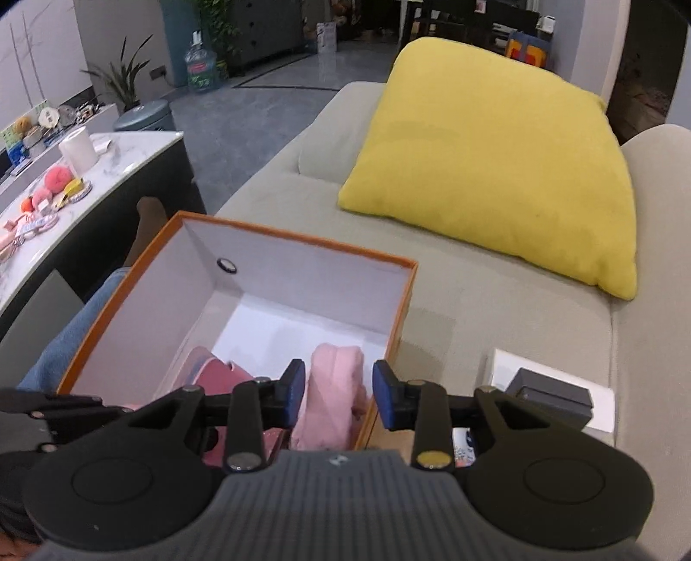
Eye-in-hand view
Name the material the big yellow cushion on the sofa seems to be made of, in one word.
Fabric
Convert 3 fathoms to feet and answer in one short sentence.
3 fathoms equals 18 feet.
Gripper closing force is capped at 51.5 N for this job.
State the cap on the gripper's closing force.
51.5 N
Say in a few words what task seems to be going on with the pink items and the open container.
handling pink items in a box
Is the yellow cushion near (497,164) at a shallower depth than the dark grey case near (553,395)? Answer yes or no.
No
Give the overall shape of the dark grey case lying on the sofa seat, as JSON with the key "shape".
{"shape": "rectangular"}
